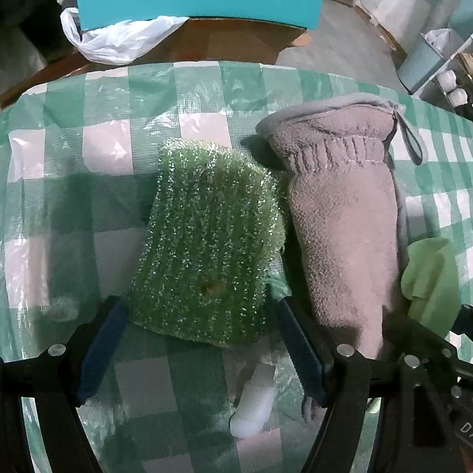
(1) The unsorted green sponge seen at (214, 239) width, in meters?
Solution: 0.063
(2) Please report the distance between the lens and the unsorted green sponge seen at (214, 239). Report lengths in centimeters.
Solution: 12.0
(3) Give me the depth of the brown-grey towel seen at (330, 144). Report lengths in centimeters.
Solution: 9.6
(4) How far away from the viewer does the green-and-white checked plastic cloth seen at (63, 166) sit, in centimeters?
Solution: 12.5
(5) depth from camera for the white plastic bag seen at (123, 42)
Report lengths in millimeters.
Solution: 238
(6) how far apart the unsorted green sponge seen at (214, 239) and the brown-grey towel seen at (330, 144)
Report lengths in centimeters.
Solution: 7.1
